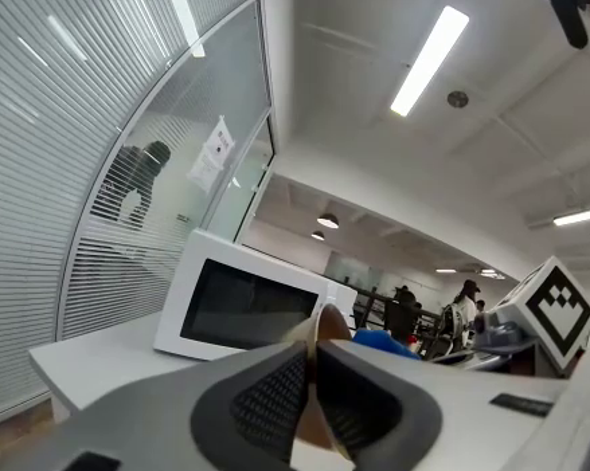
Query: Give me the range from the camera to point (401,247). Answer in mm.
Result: Roughly 4187 millimetres
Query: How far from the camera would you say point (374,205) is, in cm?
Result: Roughly 269.9 centimetres
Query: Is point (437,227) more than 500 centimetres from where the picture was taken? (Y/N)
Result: N
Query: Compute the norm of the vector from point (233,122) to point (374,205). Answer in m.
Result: Roughly 2.109 metres
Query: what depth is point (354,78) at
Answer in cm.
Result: Roughly 206.6 centimetres
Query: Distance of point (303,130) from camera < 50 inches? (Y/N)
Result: N
